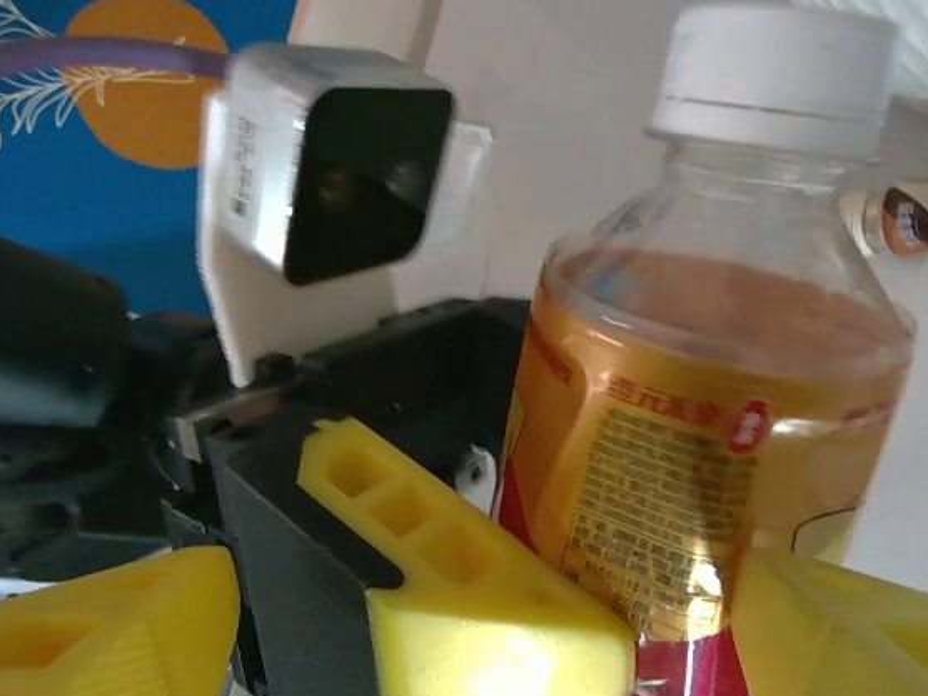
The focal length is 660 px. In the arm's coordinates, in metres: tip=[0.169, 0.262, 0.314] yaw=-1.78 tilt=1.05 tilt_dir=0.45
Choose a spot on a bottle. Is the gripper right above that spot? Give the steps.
Bottle: pixel (715, 359)
Going straight down, the gripper lands at: (485, 581)
Gap right in the image ≈ 0.034 m
Gap up in the image ≈ 0.028 m
Image right, in the arm's axes = (cos(yaw), sin(yaw)) = (cos(-1.78), sin(-1.78)) = (-0.208, -0.978)
Image up, in the arm's axes = (-sin(yaw), cos(yaw)) = (0.978, -0.208)
Move = gap right × image right + gap up × image up = 0.034 × (-0.208, -0.978) + 0.028 × (0.978, -0.208) = (0.020, -0.039) m
New position = tip + move = (0.169, 0.262) + (0.020, -0.039) = (0.189, 0.223) m
Length of the move = √(0.020² + (-0.039)²) = 0.044 m
Lined up (within 0.02 m)? 0.044 ≥ 0.02, so no
